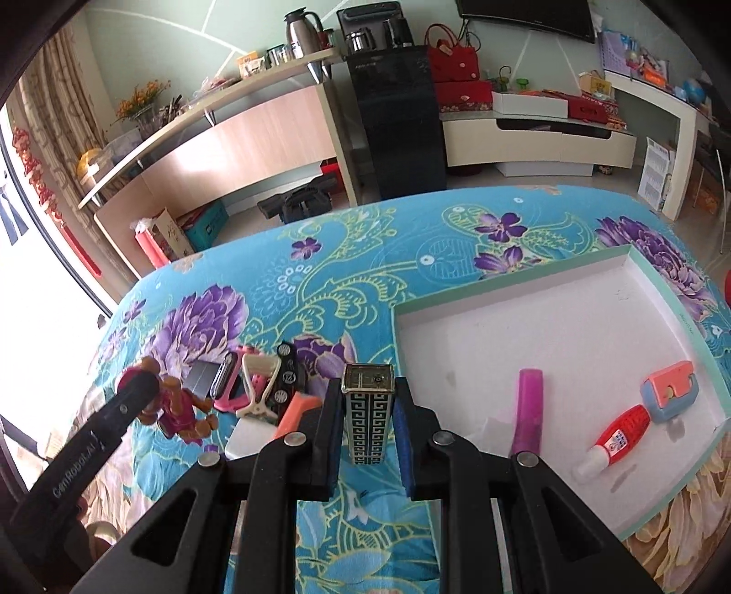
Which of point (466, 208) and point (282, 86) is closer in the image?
point (466, 208)

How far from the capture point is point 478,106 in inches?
39.74

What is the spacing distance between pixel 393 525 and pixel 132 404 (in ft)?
0.575

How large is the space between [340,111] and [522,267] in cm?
113.6

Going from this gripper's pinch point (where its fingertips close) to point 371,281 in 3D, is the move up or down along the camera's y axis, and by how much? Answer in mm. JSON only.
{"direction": "up", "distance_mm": 71}

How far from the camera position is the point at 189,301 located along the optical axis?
0.358m

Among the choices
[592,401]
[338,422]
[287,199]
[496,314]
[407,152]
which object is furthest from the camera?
[407,152]

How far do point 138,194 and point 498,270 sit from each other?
177.1 centimetres

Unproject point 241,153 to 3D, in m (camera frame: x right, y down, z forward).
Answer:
(-0.627, -0.817, 1.155)

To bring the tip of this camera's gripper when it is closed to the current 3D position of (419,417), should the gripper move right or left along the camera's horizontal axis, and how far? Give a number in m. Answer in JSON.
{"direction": "right", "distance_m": 0.017}

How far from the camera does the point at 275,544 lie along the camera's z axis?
40 mm

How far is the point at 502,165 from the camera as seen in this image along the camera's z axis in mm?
1175

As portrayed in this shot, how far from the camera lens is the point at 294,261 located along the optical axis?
1.120 feet

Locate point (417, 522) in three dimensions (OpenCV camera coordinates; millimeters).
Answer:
(35, 135, 143)

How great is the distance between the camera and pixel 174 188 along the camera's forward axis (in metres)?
1.231

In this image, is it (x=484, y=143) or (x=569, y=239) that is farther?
(x=484, y=143)

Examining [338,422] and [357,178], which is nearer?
[338,422]

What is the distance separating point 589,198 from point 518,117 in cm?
102.9

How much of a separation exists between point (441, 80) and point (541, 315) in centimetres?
134.2

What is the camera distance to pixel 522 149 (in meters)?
1.008

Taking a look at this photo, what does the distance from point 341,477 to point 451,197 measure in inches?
14.20

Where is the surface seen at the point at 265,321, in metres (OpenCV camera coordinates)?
(-0.107, 0.008, 0.291)

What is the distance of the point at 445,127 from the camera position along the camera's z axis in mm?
976

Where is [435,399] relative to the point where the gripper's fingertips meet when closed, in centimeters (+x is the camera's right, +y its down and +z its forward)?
(5.1, 2.7, 6.7)

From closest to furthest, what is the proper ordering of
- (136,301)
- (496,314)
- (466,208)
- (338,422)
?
1. (338,422)
2. (496,314)
3. (466,208)
4. (136,301)

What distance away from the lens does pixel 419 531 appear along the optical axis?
138mm

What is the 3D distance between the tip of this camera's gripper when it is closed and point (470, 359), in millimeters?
115
